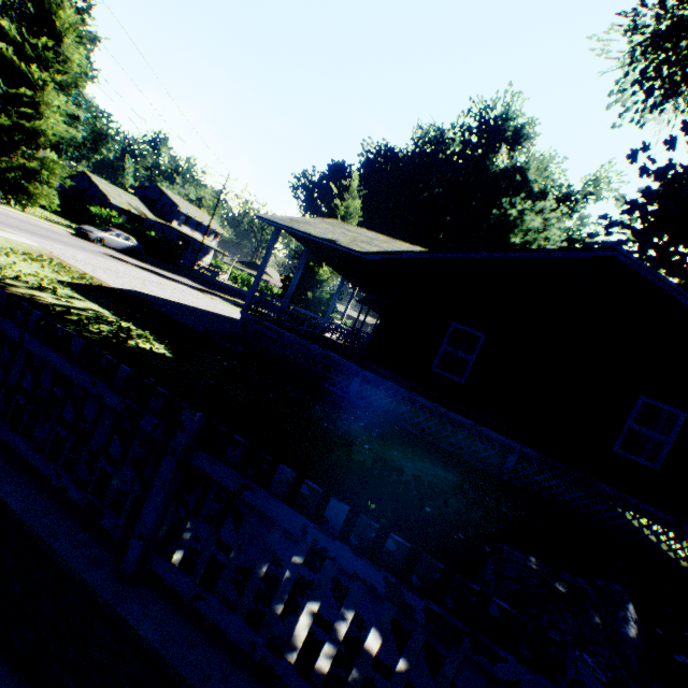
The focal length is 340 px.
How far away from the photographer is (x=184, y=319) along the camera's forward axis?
1249 cm

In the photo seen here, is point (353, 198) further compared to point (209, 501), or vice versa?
point (353, 198)

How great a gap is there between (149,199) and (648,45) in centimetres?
6170

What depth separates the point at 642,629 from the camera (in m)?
4.64

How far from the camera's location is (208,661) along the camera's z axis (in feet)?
7.01

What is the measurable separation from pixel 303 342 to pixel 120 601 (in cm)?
964

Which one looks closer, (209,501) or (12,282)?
(209,501)

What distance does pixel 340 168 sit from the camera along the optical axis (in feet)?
167

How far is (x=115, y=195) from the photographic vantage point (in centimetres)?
4616

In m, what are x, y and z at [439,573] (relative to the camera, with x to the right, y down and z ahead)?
(0.51, 1.23, 1.85)

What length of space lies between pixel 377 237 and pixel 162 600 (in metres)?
15.0

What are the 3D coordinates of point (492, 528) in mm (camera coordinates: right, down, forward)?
(2568, 3180, 5934)

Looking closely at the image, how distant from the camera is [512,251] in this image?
31.0 ft

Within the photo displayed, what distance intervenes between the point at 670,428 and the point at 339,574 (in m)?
15.2

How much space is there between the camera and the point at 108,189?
45.7 metres

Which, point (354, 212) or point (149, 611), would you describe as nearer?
point (149, 611)

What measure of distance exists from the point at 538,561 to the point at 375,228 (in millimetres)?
48266

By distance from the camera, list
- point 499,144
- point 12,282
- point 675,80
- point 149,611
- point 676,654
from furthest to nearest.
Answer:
point 499,144, point 675,80, point 12,282, point 676,654, point 149,611

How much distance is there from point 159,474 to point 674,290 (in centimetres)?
1124

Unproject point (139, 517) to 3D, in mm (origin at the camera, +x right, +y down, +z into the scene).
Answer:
(-1424, 1208, 2393)

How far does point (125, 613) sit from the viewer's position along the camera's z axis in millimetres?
2250

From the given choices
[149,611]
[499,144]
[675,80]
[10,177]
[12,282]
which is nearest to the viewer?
[149,611]

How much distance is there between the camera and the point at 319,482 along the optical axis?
18.3 feet
